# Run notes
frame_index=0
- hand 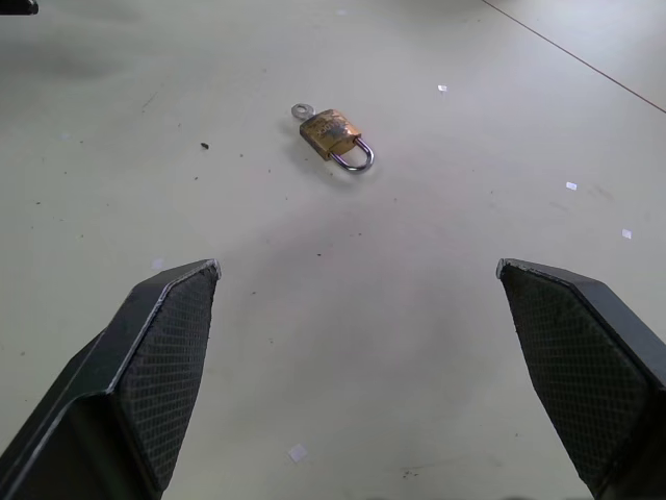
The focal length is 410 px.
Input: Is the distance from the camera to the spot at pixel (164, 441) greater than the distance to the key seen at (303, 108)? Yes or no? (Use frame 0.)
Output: No.
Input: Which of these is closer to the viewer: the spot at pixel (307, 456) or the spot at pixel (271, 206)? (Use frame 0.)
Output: The spot at pixel (307, 456).
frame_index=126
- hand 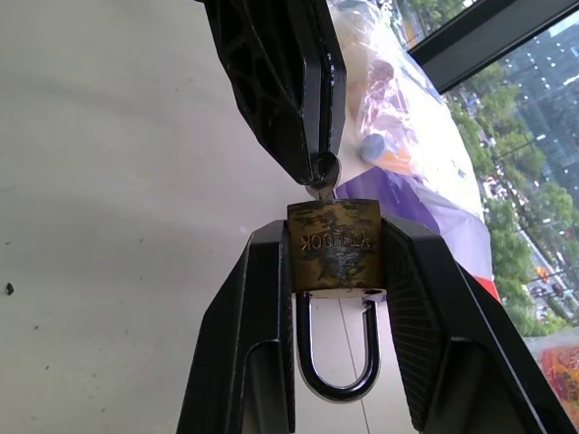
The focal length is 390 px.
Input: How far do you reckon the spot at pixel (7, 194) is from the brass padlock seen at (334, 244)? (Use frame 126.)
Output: 16.8 centimeters.
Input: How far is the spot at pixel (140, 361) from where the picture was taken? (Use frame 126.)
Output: 18.7 centimeters.
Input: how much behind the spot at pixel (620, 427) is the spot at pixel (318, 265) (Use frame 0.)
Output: 10.7 centimeters.
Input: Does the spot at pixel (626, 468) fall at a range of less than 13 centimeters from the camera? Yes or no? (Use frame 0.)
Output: Yes.
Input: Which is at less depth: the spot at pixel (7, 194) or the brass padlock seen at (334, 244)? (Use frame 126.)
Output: The brass padlock seen at (334, 244).
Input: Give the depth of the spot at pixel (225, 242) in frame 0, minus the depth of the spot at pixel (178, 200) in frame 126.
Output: -7.8 centimeters.
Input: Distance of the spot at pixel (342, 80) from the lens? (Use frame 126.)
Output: 10.5 centimeters.
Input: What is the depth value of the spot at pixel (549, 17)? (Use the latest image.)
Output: 68.7 centimeters.
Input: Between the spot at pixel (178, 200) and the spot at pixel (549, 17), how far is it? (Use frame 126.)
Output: 76.5 centimeters.
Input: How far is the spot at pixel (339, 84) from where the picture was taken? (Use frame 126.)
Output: 10.4 centimeters.
